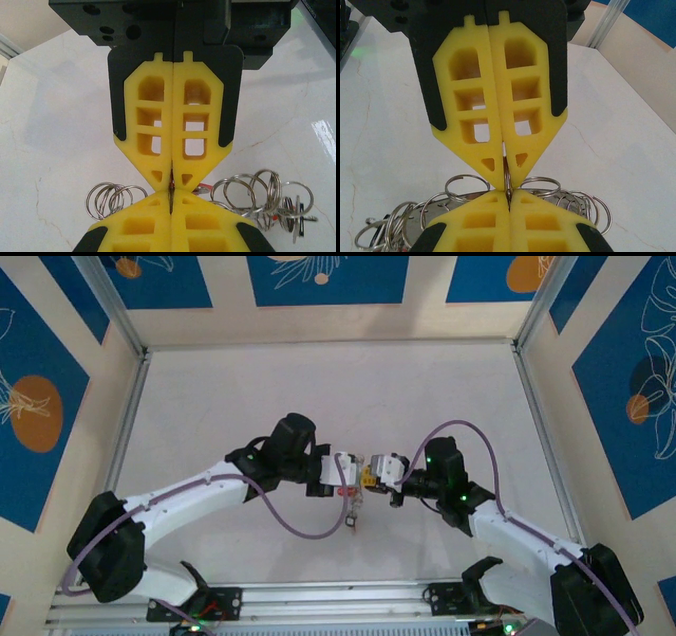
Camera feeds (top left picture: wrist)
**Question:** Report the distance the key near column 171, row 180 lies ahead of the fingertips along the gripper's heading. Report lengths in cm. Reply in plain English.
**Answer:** To be level with the key near column 171, row 180, the gripper must still advance 0.7 centimetres.

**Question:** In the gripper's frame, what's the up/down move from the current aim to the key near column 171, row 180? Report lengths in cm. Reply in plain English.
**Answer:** The up/down move of the end effector in its own frame that lines it up with the key near column 171, row 180 is 0.7 centimetres up.

